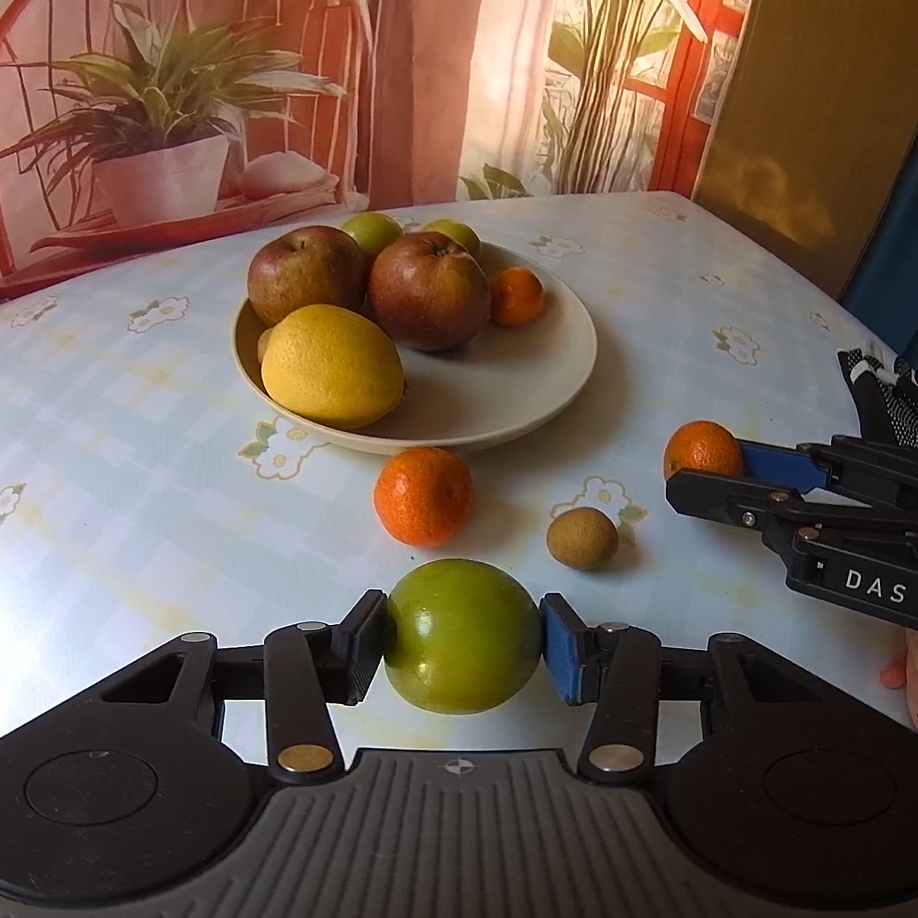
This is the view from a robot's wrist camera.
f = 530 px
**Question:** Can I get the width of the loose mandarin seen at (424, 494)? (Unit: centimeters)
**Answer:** 3.9 cm

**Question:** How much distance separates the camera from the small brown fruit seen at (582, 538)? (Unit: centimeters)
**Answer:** 19.7 cm

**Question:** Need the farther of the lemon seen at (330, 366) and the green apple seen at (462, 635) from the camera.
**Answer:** The lemon

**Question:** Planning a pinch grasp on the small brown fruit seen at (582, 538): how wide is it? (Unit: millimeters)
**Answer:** 28 mm

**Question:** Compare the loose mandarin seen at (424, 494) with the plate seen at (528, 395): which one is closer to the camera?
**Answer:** The loose mandarin

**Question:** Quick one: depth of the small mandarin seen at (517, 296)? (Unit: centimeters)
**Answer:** 28.8 cm

